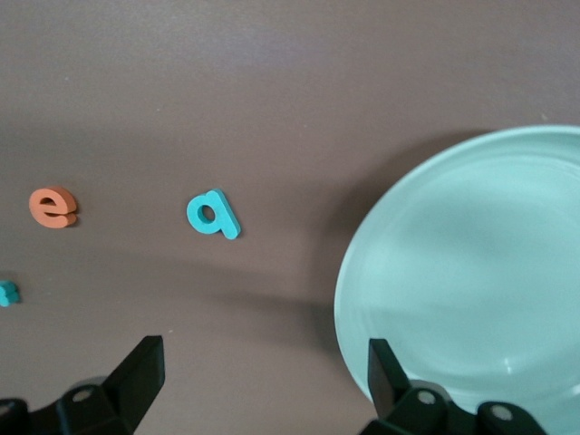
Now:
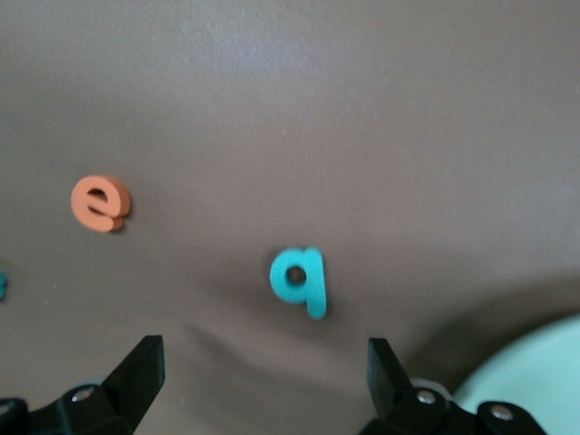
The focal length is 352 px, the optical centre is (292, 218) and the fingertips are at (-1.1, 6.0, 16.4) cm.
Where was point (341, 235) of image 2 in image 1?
[229, 172]
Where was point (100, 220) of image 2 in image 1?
[57, 220]
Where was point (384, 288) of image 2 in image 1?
[275, 201]
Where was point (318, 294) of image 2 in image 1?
[228, 222]
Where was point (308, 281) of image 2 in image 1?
[216, 214]
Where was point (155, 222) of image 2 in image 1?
[97, 208]
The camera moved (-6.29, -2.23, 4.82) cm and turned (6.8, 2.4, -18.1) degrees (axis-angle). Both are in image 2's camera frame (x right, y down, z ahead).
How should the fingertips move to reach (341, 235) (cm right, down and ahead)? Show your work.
Same point in image 1: (229, 172)
Lens distortion: small
Corrected for the turn = (229, 172) rotated by (-6.8, -2.4, 18.1) degrees = (226, 194)
Shift in x = 226 - 341 = -115 px
Pixels from centre = 226 - 292 = -66 px
Depth = (focal length × move right - pixels from centre × move ahead) / shift = (352 × (-6.29) - (-66) × 4.82) / (-115) = (-2214.08 - (-318.12)) / (-115) = -1895.96 / (-115) = 16.5 cm
Right of the camera = (x - centre x) × depth / focal length = (341 - 292) × 16.5 / 352 = 2.3 cm
Down from the camera = (y - centre y) × depth / focal length = (235 - 218) × 16.5 / 352 = 0.8 cm
From the fingertips = (right, down, depth) - fingertips = (2.3, 0.8, 16.5) - (-1.1, 6.0, 16.4) = (3.4, -5.2, 0.1) cm
Would closing now pinch that exact spot? no
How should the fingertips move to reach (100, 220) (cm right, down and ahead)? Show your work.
Same point in image 1: (57, 220)
Lens distortion: small
Corrected for the turn = (57, 220) rotated by (-6.8, -2.4, 18.1) degrees = (41, 184)
Shift in x = 41 - 100 = -59 px
Pixels from centre = 41 - 292 = -251 px
Depth = (focal length × move right - pixels from centre × move ahead) / shift = (352 × (-6.29) - (-251) × 4.82) / (-59) = (-2214.08 - (-1209.82)) / (-59) = -1004.26 / (-59) = 17.0 cm
Right of the camera = (x - centre x) × depth / focal length = (100 - 292) × 17.0 / 352 = -9.3 cm
Down from the camera = (y - centre y) × depth / focal length = (220 - 218) × 17.0 / 352 = 0.1 cm
From the fingertips = (right, down, depth) - fingertips = (-9.3, 0.1, 17.0) - (-1.1, 6.0, 16.4) = (-8.2, -5.9, 0.6) cm
Would closing now pinch that exact spot? no
